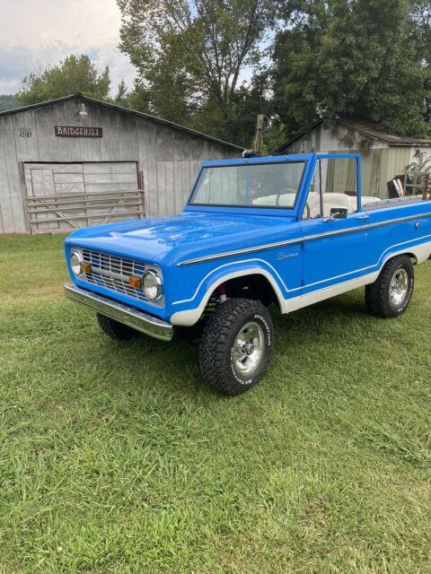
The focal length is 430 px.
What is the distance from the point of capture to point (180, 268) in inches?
113

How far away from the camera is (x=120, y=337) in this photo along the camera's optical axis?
441 centimetres

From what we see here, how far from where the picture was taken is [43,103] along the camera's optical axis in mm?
10859

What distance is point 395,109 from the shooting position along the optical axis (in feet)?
58.2

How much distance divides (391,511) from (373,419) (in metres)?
0.86

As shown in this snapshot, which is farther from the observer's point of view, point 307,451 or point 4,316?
point 4,316

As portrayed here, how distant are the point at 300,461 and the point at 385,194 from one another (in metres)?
13.5

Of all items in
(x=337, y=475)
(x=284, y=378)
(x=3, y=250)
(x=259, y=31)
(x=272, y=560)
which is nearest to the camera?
(x=272, y=560)

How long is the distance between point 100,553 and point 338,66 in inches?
734

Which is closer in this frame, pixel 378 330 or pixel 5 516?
pixel 5 516

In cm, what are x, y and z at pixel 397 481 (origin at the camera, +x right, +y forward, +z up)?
(106, 253, -113)

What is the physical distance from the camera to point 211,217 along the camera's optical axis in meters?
4.30

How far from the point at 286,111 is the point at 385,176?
8.01 meters

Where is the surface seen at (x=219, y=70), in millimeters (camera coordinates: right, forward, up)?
(214, 23016, 11500)

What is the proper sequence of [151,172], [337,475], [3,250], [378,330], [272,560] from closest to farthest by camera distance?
[272,560] → [337,475] → [378,330] → [3,250] → [151,172]

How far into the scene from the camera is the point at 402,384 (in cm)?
358

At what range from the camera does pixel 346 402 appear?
11.0 ft

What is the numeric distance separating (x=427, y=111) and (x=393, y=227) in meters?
19.6

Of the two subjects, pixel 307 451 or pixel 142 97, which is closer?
pixel 307 451

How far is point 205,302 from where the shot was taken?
10.0 feet

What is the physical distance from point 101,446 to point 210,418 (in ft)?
2.55

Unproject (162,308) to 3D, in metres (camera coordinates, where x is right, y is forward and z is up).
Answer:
(-0.36, 2.96, -0.15)

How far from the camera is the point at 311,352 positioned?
4.21 metres
